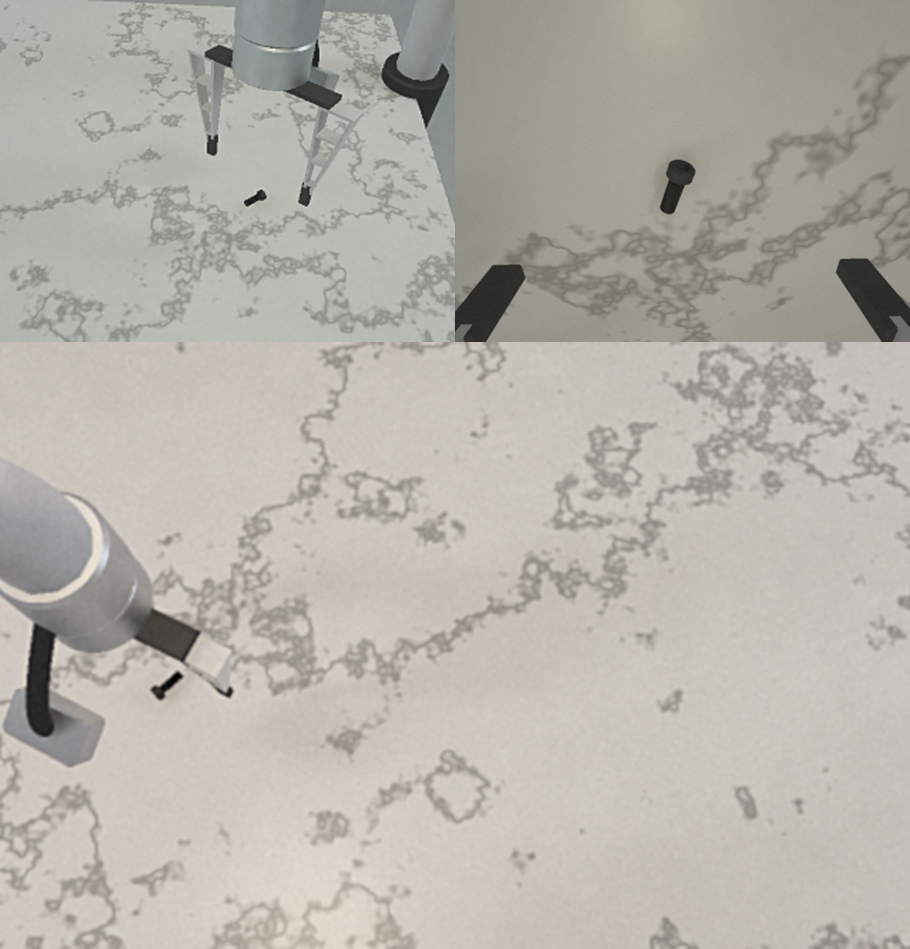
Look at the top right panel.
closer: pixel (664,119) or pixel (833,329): pixel (664,119)
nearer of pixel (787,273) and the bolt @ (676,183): bolt @ (676,183)
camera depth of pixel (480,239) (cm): 14.9
